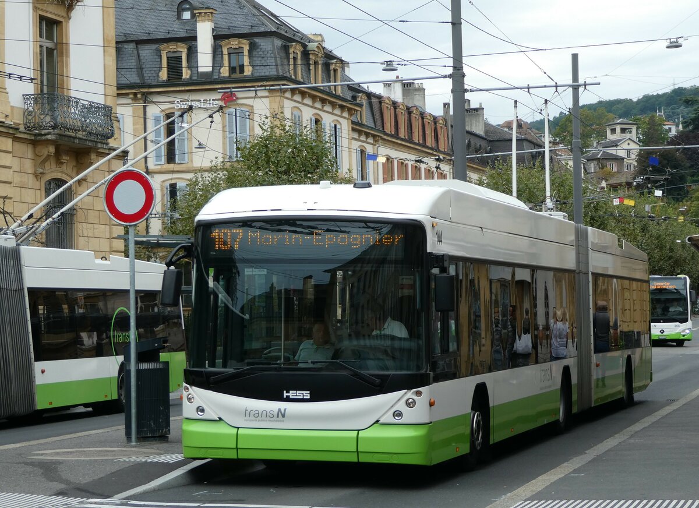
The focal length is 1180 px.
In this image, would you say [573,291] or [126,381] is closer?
[126,381]

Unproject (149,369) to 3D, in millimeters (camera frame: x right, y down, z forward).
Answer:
(-2113, 1218, 12469)

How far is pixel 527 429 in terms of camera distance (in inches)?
506

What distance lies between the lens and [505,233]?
12.4 meters

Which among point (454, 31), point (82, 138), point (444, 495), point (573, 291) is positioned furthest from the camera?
point (82, 138)

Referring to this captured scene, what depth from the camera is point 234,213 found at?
10.0 metres

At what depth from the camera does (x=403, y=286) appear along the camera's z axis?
965 centimetres

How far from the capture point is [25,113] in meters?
27.6

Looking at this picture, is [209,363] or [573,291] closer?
[209,363]

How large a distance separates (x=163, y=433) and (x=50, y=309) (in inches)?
235

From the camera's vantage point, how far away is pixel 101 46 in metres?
30.5

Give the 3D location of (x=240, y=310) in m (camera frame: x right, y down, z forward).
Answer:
(-0.90, 0.47, 9.73)

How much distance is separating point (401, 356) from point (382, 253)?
87 cm

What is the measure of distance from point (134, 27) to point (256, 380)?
153ft

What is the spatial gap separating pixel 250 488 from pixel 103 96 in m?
22.6

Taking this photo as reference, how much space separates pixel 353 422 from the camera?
30.9ft

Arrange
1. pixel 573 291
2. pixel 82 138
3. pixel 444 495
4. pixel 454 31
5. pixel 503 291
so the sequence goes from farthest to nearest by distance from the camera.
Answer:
pixel 82 138 > pixel 454 31 > pixel 573 291 > pixel 503 291 > pixel 444 495

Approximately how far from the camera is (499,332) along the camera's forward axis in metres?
11.9

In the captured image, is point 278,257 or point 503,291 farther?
point 503,291

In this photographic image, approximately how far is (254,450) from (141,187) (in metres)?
3.90

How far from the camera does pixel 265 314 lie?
31.7 feet

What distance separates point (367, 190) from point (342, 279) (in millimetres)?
959

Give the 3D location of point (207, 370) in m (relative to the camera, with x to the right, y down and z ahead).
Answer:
(-1.19, 0.97, 9.84)
